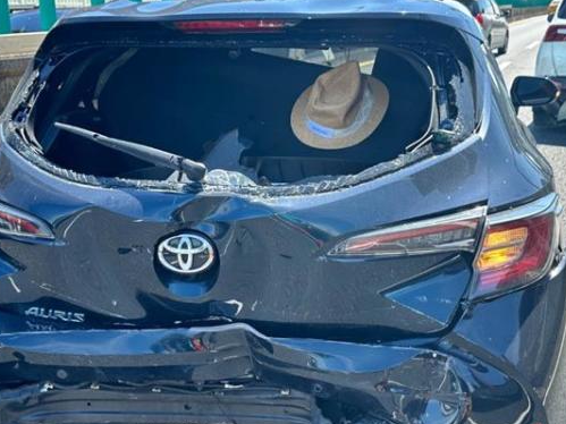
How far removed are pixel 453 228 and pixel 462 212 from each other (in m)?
0.05

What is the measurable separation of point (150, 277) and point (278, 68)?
1.28m

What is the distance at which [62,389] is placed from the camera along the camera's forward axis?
2128 millimetres

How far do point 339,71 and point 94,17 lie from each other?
2.74 ft

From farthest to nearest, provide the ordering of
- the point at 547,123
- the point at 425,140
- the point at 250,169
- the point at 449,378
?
the point at 547,123 → the point at 250,169 → the point at 425,140 → the point at 449,378

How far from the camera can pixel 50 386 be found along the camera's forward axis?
214 centimetres

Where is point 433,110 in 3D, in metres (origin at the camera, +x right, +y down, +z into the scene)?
(0.44, -0.30, 2.47)

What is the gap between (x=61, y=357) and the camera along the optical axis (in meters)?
2.10

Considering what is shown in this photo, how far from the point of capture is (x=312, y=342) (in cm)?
201

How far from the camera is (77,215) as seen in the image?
7.03 feet

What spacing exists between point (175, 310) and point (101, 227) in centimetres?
28

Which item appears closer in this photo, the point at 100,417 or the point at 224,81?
the point at 100,417

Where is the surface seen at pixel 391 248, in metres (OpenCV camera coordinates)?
(0.26, 0.09, 2.01)

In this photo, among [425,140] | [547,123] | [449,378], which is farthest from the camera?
[547,123]

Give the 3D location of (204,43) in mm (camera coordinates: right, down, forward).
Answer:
(-240, -515, 2572)

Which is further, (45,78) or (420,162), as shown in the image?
(45,78)

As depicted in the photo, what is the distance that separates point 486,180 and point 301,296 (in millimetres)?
553

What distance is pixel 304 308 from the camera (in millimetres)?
2044

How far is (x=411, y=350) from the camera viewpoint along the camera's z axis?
1.97 m

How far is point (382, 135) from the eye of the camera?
9.54ft

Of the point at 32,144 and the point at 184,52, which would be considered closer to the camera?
the point at 32,144

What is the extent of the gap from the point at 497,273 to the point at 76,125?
1513 millimetres

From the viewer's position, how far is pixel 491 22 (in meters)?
22.8
